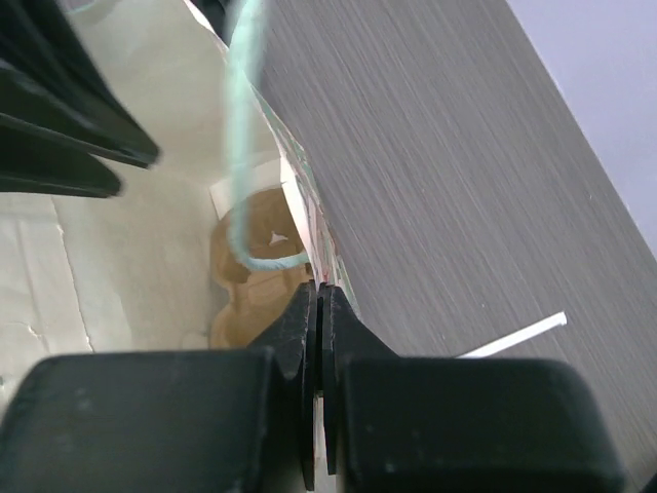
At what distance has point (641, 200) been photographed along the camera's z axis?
52.6 cm

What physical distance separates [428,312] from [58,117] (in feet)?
1.31

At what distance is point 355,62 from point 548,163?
286mm

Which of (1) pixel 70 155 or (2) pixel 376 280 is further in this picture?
(2) pixel 376 280

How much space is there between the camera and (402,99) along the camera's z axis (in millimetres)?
502

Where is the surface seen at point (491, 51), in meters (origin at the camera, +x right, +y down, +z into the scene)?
(0.220, -0.265, 0.544)

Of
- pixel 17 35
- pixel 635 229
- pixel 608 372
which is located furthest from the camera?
pixel 635 229

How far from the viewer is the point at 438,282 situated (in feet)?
1.52

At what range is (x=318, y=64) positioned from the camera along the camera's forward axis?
19.20 inches

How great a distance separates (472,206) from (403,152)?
0.11 meters

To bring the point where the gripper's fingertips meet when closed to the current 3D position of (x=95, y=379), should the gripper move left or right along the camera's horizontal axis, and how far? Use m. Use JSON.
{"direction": "left", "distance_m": 0.017}

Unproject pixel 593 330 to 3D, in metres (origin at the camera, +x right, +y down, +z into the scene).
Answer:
(0.327, 0.104, 0.494)

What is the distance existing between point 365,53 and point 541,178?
0.28 m

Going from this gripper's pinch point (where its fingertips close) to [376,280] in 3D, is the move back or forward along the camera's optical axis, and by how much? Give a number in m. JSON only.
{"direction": "forward", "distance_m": 0.300}

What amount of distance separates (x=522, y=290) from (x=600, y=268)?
0.399 ft

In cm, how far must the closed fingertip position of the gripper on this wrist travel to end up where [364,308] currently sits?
29.9

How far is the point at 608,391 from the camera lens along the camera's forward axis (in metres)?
0.48

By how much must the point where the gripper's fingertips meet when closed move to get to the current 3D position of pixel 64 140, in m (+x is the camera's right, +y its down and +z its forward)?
(-0.088, -0.054, -0.013)

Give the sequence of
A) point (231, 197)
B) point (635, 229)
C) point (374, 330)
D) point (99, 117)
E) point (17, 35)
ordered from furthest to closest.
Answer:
1. point (635, 229)
2. point (374, 330)
3. point (231, 197)
4. point (99, 117)
5. point (17, 35)

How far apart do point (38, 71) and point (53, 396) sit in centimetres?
13.9

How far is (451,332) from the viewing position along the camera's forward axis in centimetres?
45.6

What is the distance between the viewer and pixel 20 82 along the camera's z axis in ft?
0.40

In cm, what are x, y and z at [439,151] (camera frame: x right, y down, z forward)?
(13.6, -11.7, 49.8)

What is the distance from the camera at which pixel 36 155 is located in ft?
0.49

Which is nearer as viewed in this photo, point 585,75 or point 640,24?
point 640,24

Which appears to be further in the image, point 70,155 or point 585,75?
point 585,75

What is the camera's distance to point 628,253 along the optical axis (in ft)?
1.73
